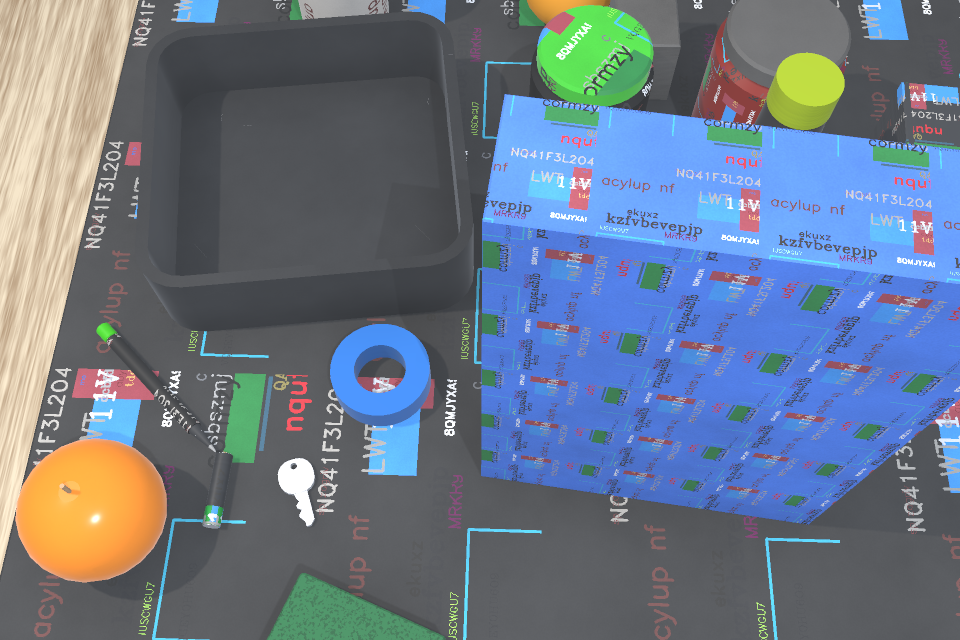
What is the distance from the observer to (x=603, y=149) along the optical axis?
345 millimetres

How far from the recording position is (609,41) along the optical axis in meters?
0.610

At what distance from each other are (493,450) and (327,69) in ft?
1.056

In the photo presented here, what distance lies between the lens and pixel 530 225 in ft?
1.088

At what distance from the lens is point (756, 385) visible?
41.8 centimetres

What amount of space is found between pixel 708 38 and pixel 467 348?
31.4 centimetres

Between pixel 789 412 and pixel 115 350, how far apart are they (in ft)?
1.357

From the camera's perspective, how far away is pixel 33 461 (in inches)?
23.70

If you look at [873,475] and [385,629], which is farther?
[873,475]

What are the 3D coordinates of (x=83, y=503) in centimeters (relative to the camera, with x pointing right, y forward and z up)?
(-20.8, 51.8, -9.6)

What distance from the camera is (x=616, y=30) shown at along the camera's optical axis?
0.613m

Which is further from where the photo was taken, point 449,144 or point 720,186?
point 449,144

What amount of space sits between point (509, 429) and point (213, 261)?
0.851ft

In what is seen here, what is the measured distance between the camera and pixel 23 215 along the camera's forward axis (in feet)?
4.960

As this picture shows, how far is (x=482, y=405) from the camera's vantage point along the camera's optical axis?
1.605ft

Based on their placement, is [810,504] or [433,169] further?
[433,169]

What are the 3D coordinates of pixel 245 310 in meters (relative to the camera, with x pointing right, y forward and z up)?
(-0.147, 0.619, 0.006)
